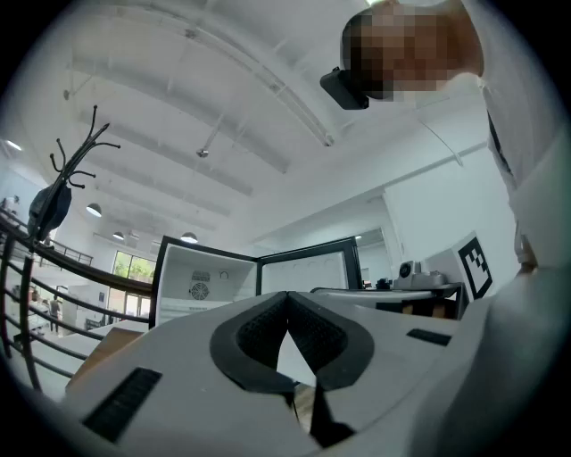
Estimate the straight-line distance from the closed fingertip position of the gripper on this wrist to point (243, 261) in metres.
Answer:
0.643

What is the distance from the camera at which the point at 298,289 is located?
568 mm

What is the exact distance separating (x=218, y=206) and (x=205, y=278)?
4.198 m

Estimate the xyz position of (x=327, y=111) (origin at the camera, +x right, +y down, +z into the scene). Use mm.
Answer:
(832, -2302, 2114)

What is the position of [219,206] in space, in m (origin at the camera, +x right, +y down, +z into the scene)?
(-2.290, -0.712, 4.376)

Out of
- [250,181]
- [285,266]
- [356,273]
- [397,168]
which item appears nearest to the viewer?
[356,273]

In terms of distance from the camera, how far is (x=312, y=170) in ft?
9.872

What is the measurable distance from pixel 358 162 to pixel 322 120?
1.123 meters

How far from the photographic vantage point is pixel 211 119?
204.6 cm

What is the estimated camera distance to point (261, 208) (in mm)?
3835

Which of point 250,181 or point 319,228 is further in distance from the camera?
point 250,181

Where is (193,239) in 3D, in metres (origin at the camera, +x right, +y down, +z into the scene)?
(-3.631, 0.494, 4.659)

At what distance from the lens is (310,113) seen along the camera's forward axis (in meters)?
2.098

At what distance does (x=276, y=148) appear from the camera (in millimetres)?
3011

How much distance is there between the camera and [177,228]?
483.7 cm

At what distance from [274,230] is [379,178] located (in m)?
2.577

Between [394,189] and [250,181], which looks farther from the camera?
[250,181]

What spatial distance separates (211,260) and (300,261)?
0.455 m

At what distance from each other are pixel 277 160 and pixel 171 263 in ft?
11.201

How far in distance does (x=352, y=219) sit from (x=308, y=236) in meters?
1.178

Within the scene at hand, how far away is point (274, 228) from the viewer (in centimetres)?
338.5

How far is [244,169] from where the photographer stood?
3.375 metres

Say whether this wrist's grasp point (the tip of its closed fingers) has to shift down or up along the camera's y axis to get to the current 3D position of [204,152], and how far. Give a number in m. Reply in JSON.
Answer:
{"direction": "up", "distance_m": 1.417}

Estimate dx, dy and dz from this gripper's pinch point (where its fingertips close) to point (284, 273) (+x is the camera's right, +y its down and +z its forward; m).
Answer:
(-0.016, 0.172, 0.521)

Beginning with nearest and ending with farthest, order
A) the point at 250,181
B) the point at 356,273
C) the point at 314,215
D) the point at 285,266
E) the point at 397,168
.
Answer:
the point at 356,273 < the point at 285,266 < the point at 397,168 < the point at 314,215 < the point at 250,181

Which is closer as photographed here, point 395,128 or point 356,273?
point 356,273

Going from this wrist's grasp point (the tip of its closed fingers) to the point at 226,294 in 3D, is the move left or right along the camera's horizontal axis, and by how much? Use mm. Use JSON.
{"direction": "left", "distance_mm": 392}
